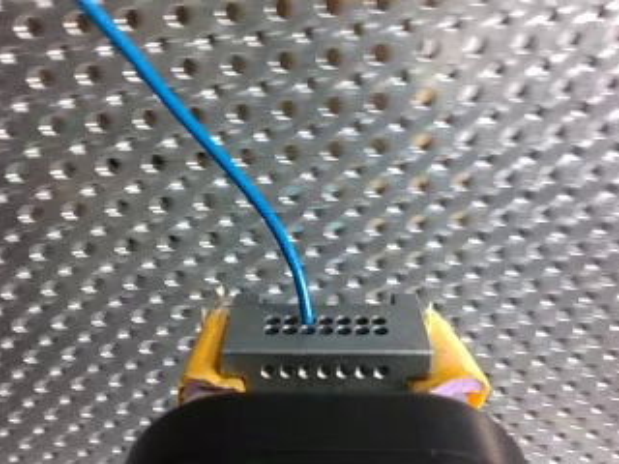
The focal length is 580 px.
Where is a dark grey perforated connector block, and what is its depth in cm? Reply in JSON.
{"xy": [325, 335], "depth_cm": 11.7}
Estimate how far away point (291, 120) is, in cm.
25.6
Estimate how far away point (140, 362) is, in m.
0.32
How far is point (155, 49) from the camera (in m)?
0.24
